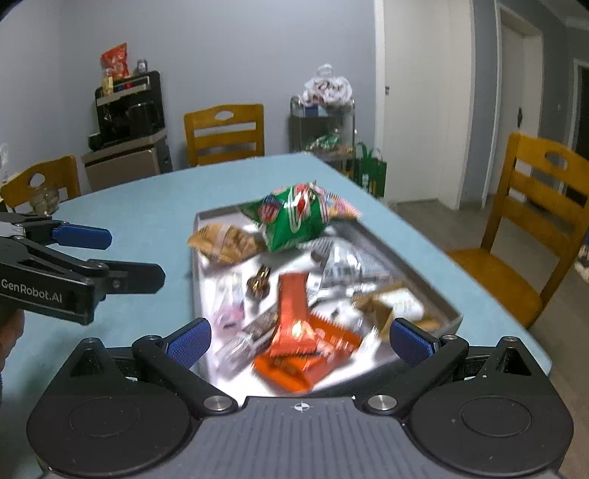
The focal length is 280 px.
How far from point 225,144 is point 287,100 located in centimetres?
45.9

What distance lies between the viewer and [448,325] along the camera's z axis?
0.616 ft

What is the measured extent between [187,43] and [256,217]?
1473 millimetres

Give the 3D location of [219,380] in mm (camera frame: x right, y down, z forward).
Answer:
(-56, 104, 182)

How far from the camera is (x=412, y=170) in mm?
2052

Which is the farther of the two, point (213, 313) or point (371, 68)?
point (371, 68)

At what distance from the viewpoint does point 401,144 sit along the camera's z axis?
1895mm

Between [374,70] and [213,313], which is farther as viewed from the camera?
[374,70]

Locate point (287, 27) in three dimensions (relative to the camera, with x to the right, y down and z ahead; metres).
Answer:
(-0.050, -1.228, 1.258)

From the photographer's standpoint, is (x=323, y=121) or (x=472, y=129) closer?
(x=323, y=121)

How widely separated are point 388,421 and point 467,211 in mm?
2631

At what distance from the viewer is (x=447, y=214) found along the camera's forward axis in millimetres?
2086

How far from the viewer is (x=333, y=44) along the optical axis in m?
1.362

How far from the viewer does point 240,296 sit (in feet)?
0.850

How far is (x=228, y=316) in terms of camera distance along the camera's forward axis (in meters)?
0.228

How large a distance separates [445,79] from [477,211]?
1224 mm

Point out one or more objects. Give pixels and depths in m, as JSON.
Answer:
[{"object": "orange wrapper", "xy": [295, 322], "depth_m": 0.195}, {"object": "green puffed bag", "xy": [291, 219], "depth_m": 0.300}, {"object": "silver wrapper", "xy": [343, 267], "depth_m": 0.252}, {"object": "black appliance", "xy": [127, 109], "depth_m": 1.175}, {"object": "grey tray", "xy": [425, 283], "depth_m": 0.218}, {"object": "tan packet", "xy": [224, 240], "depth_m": 0.288}]

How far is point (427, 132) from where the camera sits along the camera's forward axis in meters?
1.907
